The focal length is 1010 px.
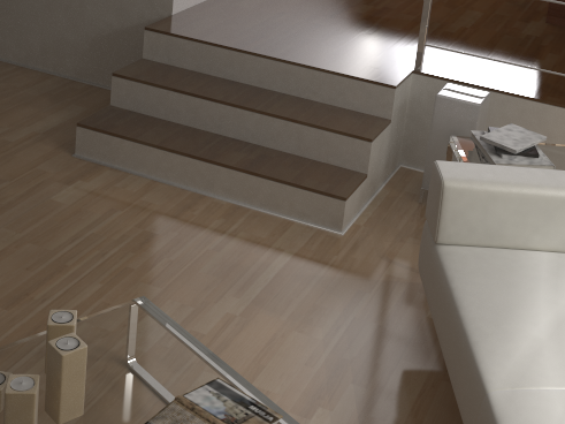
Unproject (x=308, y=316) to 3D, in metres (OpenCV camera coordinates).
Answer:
(0.09, 0.33, 3.42)

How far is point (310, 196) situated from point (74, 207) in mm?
891

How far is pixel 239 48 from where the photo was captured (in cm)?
438

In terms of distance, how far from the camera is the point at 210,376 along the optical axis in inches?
105

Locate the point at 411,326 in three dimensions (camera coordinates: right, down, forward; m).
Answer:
(0.42, 0.36, 3.43)

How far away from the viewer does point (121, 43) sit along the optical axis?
4.91 metres

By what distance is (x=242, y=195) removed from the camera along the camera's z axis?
4055 mm

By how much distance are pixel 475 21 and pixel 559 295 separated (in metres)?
2.62

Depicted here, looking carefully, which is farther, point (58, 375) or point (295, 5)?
point (295, 5)

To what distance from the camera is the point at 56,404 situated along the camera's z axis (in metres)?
2.45

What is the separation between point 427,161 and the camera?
4.16 metres

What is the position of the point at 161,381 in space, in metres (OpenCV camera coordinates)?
(-0.29, 0.40, 2.64)

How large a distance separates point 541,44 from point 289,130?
1.56 m

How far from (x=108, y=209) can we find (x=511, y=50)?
209cm

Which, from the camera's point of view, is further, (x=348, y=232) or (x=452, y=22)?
(x=452, y=22)

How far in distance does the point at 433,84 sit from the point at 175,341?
79.3 inches

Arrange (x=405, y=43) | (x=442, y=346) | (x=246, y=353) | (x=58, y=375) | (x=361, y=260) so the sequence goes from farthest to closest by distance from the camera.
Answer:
(x=405, y=43) > (x=361, y=260) > (x=246, y=353) > (x=442, y=346) > (x=58, y=375)

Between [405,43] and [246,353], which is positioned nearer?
[246,353]

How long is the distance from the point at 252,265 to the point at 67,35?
1.98 m

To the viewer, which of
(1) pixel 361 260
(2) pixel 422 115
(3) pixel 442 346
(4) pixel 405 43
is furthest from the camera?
(4) pixel 405 43

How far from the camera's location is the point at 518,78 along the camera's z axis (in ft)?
14.4

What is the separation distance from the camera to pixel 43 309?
3315 millimetres

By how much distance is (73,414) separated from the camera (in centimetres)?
248
